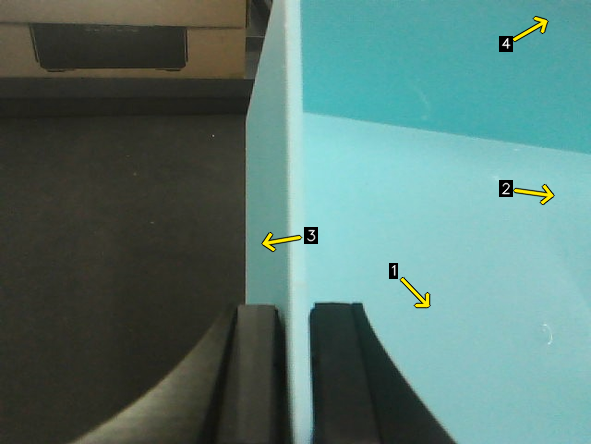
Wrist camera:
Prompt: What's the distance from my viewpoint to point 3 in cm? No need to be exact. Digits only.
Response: 16

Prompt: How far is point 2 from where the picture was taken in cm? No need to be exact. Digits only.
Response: 26

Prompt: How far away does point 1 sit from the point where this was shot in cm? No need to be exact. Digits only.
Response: 22

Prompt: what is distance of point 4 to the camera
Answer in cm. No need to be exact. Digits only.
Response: 22

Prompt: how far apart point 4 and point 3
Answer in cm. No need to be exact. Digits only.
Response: 18

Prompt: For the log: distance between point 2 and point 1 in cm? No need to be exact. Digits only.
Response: 11

